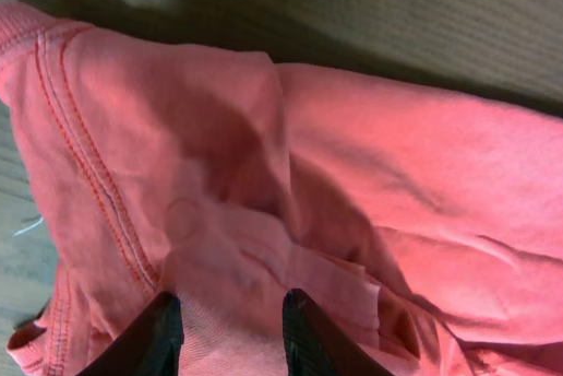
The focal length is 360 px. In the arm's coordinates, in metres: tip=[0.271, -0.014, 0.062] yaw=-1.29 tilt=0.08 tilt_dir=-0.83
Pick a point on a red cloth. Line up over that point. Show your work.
Red cloth: pixel (243, 177)
Where the gripper would land: (226, 271)
Gap right in the picture: about 0.008 m
Gap up in the picture: about 0.018 m
Picture right, in the arm's axes = (cos(yaw), sin(yaw)) = (cos(-1.29), sin(-1.29)) = (0.277, -0.961)
Picture up, in the arm's axes = (-sin(yaw), cos(yaw)) = (0.961, 0.277)
Move = gap right * picture right + gap up * picture up = 0.008 * (0.277, -0.961) + 0.018 * (0.961, 0.277) = (0.020, -0.003) m
New position = tip + move = (0.271, -0.014) + (0.020, -0.003) = (0.291, -0.017) m
Distance to move = sqrt(0.020^2 + (-0.003)^2) = 0.02022 m
Lined up to begin with (within 0.02 m)? 0.02022 >= 0.02, so no
